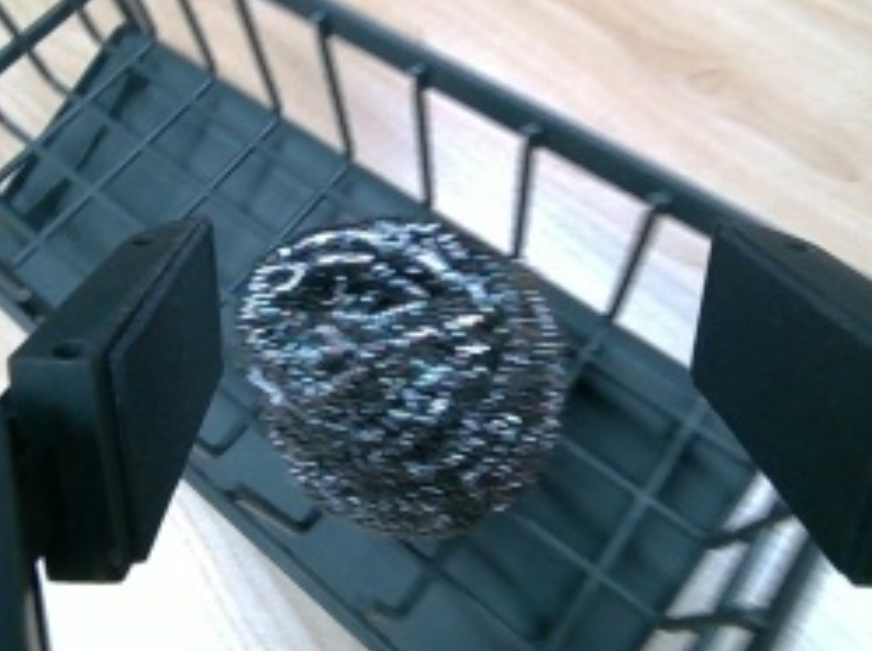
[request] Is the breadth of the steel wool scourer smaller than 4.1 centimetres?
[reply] no
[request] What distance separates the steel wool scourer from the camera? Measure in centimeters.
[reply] 12.4 centimetres
